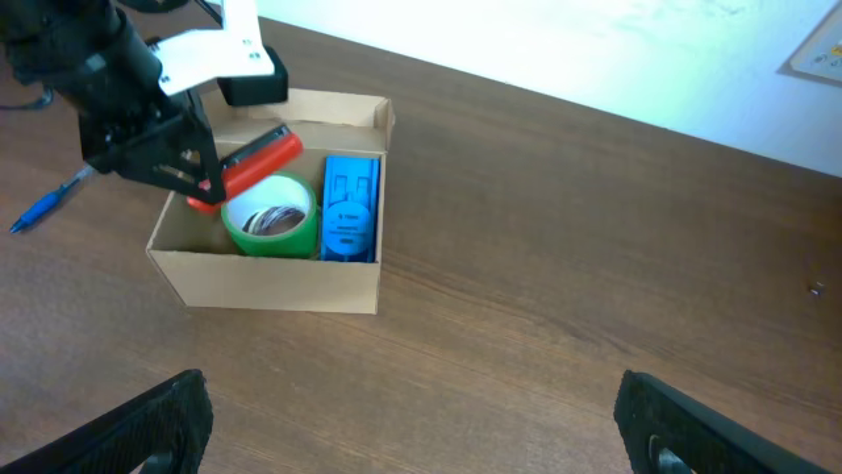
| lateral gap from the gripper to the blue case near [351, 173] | left 6.9 cm |
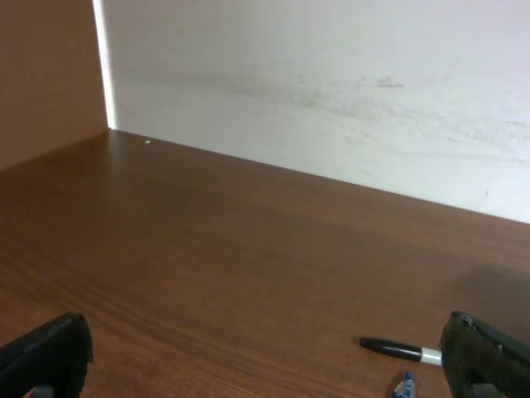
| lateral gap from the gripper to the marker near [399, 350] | right 11.1 cm |
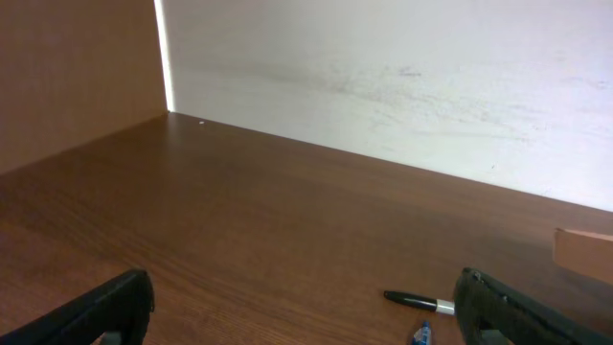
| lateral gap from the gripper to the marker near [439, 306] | right 13.1 cm |
